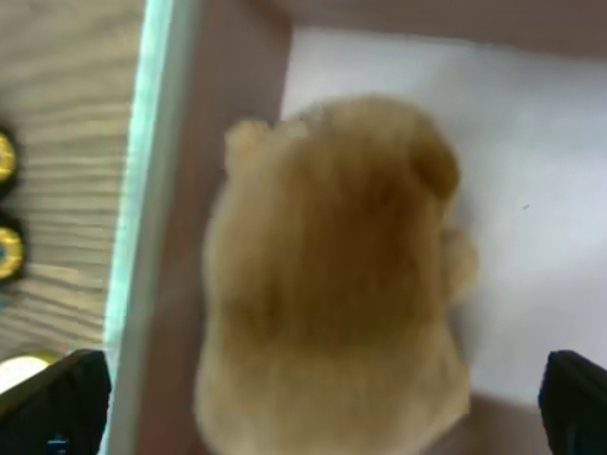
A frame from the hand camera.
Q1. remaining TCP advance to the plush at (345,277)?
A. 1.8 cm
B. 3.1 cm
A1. B

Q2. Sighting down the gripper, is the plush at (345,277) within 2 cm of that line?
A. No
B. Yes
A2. B

